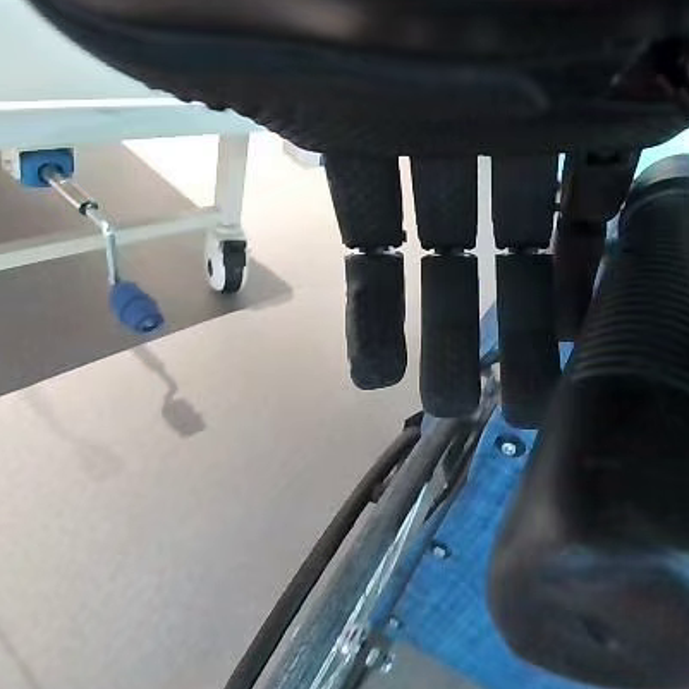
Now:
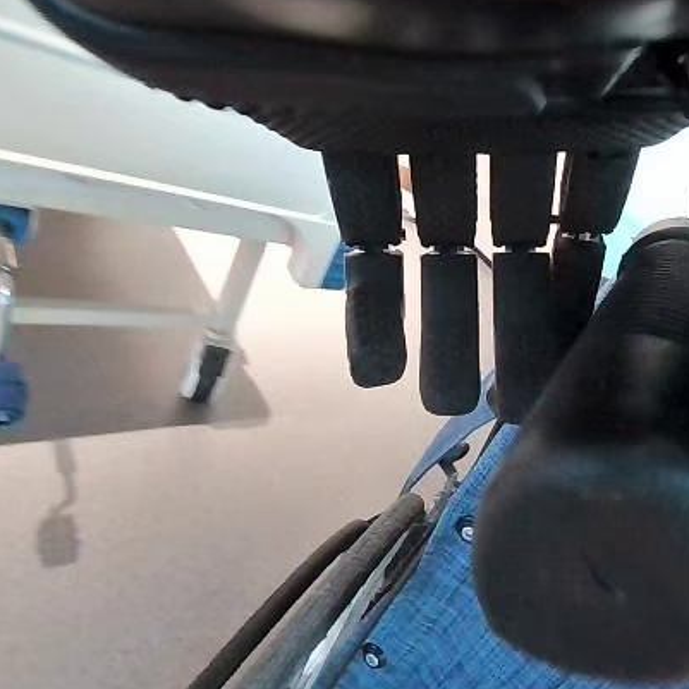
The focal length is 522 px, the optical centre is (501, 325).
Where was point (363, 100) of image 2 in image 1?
on the gripper
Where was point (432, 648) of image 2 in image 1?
hidden
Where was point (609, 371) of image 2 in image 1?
on the gripper
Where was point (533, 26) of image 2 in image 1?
on the gripper
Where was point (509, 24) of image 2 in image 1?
on the gripper
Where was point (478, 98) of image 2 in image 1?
on the gripper
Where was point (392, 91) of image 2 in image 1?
on the gripper
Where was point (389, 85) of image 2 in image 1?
on the gripper
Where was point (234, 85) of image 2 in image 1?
on the gripper
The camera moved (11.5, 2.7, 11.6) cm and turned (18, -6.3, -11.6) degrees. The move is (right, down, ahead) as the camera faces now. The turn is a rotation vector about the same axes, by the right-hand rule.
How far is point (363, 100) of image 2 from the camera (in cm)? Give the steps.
In image 1: it moves with the camera, so can't triangulate
Depth ~ 6.6 cm
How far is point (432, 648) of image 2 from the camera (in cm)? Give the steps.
In image 1: hidden, so can't triangulate
Depth ~ 18.8 cm
